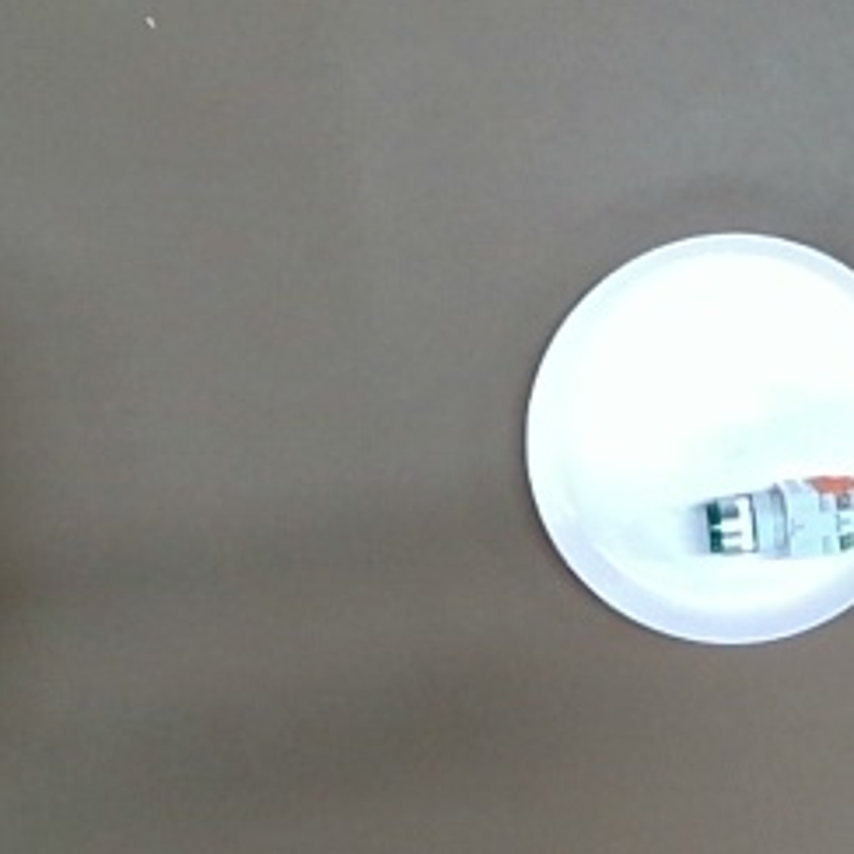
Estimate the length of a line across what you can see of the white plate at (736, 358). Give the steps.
Physical span ≈ 18.4 cm
Edge pixels: (731, 236), (731, 642)
Span in pixels = 642 - 236 = 406 px
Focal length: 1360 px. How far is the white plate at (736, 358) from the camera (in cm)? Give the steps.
Distance from the camera = focal length × physical span / span in pixels = 1360 × 18.4 / 406 = 61.6 cm
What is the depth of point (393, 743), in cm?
63.8
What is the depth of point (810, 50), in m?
0.61
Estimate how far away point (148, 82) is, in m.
0.61
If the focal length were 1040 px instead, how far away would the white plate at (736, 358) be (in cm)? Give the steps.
Distance from the camera = focal length × physical span / span in pixels = 1040 × 18.4 / 406 = 47.1 cm
